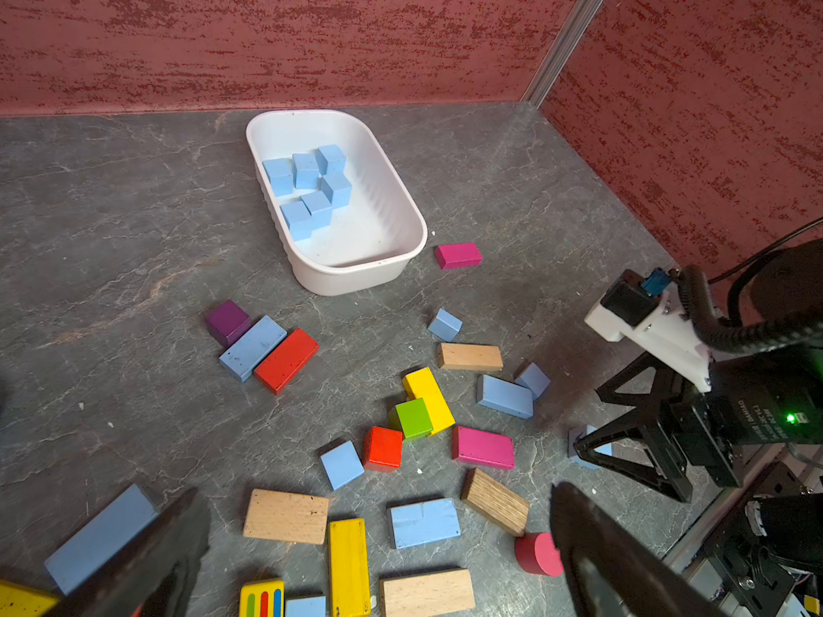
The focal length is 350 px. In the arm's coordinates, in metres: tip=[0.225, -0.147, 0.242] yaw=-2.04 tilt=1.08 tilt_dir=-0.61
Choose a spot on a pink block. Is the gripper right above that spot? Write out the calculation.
Pink block: at (478, 446)
Spot straight below the gripper: (311, 536)
Offset right in the picture ≈ 0.157 m
Offset up in the picture ≈ 0.072 m
Picture right, in the arm's axes = (cos(yaw), sin(yaw)) = (cos(-2.04), sin(-2.04)) = (-0.452, -0.892)
Picture up, in the arm's axes = (-sin(yaw), cos(yaw)) = (0.892, -0.452)
Move = offset right * picture right + offset up * picture up = 0.157 * (-0.452, -0.892) + 0.072 * (0.892, -0.452) = (-0.007, -0.173) m
New position = tip + move = (0.225, -0.147) + (-0.007, -0.173) = (0.218, -0.320) m
Distance to move = sqrt((-0.007)^2 + (-0.173)^2) = 0.173 m
Lined up (within 0.02 m)? 0.173 >= 0.02, so no
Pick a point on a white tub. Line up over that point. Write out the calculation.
White tub: at (354, 253)
Spot straight below the gripper: (311, 536)
Offset right in the picture ≈ 0.027 m
Offset up in the picture ≈ 0.289 m
Picture right, in the arm's axes = (cos(yaw), sin(yaw)) = (cos(-2.04), sin(-2.04)) = (-0.452, -0.892)
Picture up, in the arm's axes = (-sin(yaw), cos(yaw)) = (0.892, -0.452)
Move = offset right * picture right + offset up * picture up = 0.027 * (-0.452, -0.892) + 0.289 * (0.892, -0.452) = (0.246, -0.155) m
New position = tip + move = (0.225, -0.147) + (0.246, -0.155) = (0.471, -0.302) m
Distance to move = sqrt(0.246^2 + (-0.155)^2) = 0.291 m
Lined up before the move (within 0.02 m)? 0.291 >= 0.02, so no
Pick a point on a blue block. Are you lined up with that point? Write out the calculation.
Blue block: at (124, 517)
Spot straight below the gripper: (311, 536)
Offset right in the picture ≈ -0.133 m
Offset up in the picture ≈ 0.010 m
Picture right, in the arm's axes = (cos(yaw), sin(yaw)) = (cos(-2.04), sin(-2.04)) = (-0.452, -0.892)
Picture up, in the arm's axes = (-sin(yaw), cos(yaw)) = (0.892, -0.452)
Move = offset right * picture right + offset up * picture up = -0.133 * (-0.452, -0.892) + 0.010 * (0.892, -0.452) = (0.069, 0.114) m
New position = tip + move = (0.225, -0.147) + (0.069, 0.114) = (0.294, -0.033) m
Distance to move = sqrt(0.069^2 + 0.114^2) = 0.133 m
Lined up (within 0.02 m)? 0.133 >= 0.02, so no
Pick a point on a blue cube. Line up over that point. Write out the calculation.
Blue cube: at (279, 168)
Spot straight below the gripper: (311, 536)
Offset right in the picture ≈ -0.080 m
Offset up in the picture ≈ 0.370 m
Picture right, in the arm's axes = (cos(yaw), sin(yaw)) = (cos(-2.04), sin(-2.04)) = (-0.452, -0.892)
Picture up, in the arm's axes = (-sin(yaw), cos(yaw)) = (0.892, -0.452)
Move = offset right * picture right + offset up * picture up = -0.080 * (-0.452, -0.892) + 0.370 * (0.892, -0.452) = (0.366, -0.096) m
New position = tip + move = (0.225, -0.147) + (0.366, -0.096) = (0.591, -0.243) m
Distance to move = sqrt(0.366^2 + (-0.096)^2) = 0.378 m
Lined up before the move (within 0.02 m)? 0.378 >= 0.02, so no
